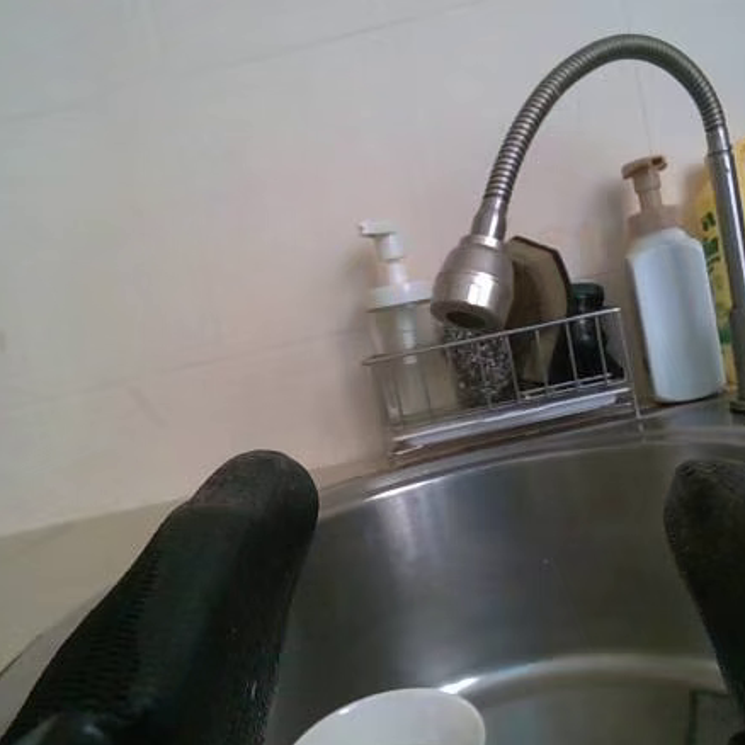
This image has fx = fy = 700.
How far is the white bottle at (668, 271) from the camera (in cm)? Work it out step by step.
Physical span ~ 18.7 cm
Edge pixels: (646, 157), (693, 399)
Span in the image = sqrt((693 - 646)**2 + (399 - 157)**2) = 247 px
Depth = focal length * physical span / span in the image = 700 * 18.7 / 247 = 53.0 cm
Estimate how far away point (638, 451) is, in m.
0.477
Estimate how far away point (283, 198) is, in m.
0.584
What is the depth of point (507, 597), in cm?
50.3
